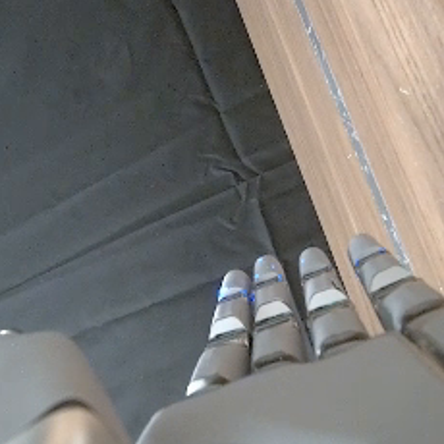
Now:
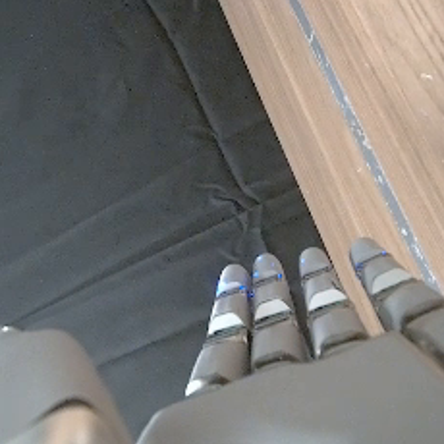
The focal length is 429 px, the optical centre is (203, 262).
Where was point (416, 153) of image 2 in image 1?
[394, 152]
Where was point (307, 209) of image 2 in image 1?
[303, 182]
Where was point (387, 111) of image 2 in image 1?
[372, 110]
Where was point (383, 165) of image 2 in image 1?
[368, 156]
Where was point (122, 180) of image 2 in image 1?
[126, 148]
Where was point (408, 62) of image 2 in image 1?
[389, 75]
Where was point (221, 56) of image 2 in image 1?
[224, 25]
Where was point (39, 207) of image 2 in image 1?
[46, 172]
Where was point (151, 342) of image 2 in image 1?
[153, 303]
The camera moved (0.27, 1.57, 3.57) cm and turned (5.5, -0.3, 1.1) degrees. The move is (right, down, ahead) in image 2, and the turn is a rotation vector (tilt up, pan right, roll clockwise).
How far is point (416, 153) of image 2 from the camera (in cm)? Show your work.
In image 1: (394, 152)
Lens distortion: small, but non-square pixels can throw off triangulation
Estimated depth ≈ 23.7 cm
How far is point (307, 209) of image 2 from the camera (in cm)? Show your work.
In image 1: (303, 182)
Lens distortion: small, but non-square pixels can throw off triangulation
Estimated depth ≈ 56.2 cm
